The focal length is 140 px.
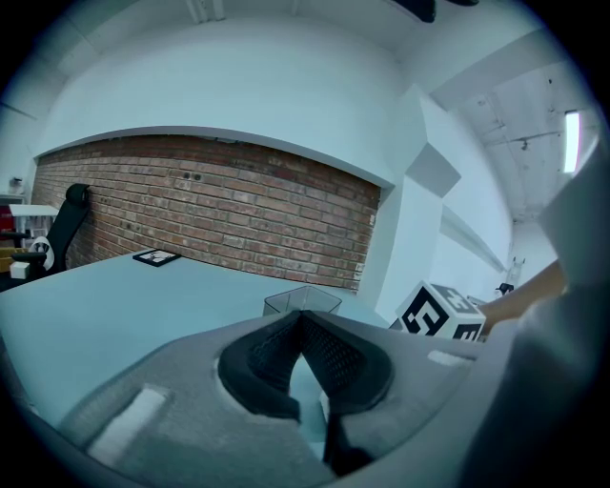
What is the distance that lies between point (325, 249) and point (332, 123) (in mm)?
680

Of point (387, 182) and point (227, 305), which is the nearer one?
point (227, 305)

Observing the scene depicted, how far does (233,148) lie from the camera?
0.65 meters

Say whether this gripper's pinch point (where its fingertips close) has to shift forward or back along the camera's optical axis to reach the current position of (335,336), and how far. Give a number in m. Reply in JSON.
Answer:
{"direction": "back", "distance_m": 0.037}

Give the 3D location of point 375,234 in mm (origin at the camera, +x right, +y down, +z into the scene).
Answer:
(444, -44, 833)

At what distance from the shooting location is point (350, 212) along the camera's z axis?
0.81 meters

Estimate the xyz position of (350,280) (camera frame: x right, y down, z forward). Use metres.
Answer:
(0.296, 0.243, 0.861)

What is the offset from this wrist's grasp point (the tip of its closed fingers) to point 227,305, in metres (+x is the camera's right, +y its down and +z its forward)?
(-0.248, 0.149, 0.295)

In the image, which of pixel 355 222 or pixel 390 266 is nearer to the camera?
pixel 390 266

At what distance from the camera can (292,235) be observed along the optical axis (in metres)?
0.76

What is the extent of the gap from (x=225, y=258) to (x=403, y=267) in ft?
3.19

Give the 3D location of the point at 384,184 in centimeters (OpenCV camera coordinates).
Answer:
(47.7, -33.8, 74.5)

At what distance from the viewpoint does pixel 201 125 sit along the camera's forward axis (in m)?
0.49

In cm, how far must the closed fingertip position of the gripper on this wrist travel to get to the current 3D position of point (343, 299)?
65.3

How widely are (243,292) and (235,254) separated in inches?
10.24

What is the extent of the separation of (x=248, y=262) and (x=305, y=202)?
17.42 inches

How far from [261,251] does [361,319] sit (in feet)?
1.87

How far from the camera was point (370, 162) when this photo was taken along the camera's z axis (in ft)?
2.19

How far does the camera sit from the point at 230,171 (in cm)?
66.3

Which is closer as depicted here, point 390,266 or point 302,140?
point 302,140

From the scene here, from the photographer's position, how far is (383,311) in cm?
70.5

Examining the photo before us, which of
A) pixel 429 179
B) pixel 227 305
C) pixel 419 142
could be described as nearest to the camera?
pixel 227 305

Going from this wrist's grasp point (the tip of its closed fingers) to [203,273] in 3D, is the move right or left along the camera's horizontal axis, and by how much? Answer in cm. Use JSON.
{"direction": "left", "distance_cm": 45.6}

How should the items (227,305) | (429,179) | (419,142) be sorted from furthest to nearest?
(429,179)
(419,142)
(227,305)

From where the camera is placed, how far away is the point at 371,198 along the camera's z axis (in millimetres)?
833

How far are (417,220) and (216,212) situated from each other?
110.6 centimetres

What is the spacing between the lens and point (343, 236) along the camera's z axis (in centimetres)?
82.0
